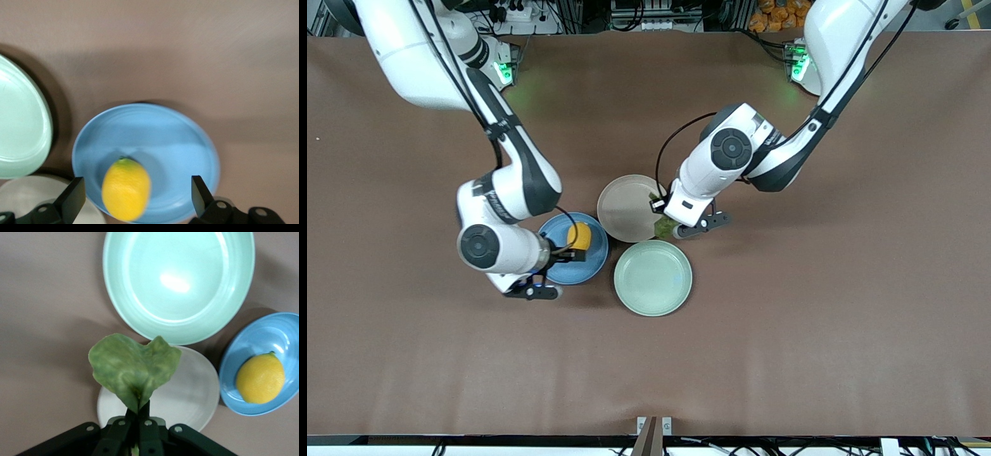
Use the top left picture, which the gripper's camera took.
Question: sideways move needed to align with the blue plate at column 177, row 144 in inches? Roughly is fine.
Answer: 2 inches to the right

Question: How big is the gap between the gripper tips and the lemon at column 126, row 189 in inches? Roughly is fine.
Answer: about 3 inches

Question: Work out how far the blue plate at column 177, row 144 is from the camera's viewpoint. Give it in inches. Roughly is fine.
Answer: about 10 inches

